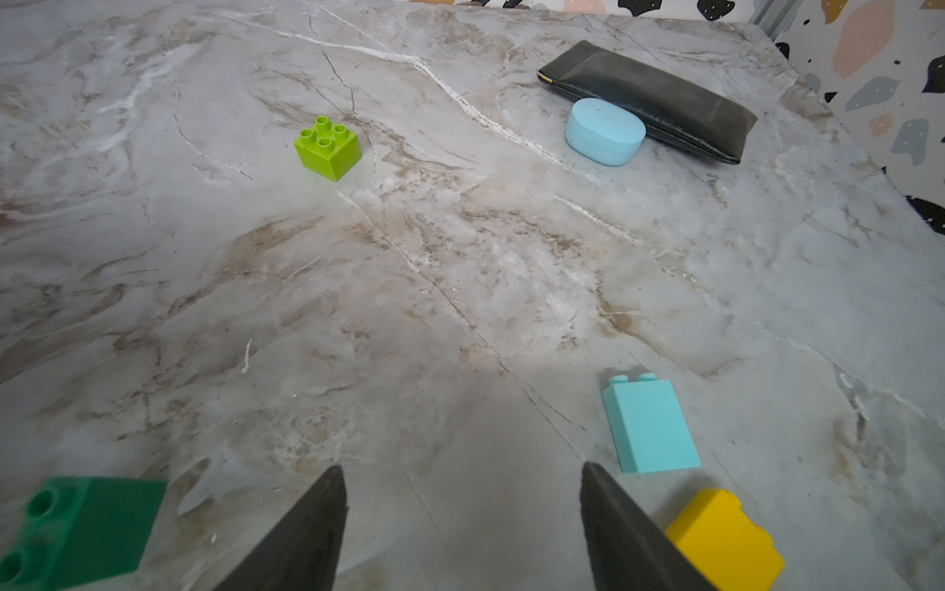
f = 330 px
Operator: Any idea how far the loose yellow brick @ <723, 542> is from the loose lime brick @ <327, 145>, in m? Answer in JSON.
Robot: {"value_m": 0.294}
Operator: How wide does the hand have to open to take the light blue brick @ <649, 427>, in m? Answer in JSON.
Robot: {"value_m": 0.036}
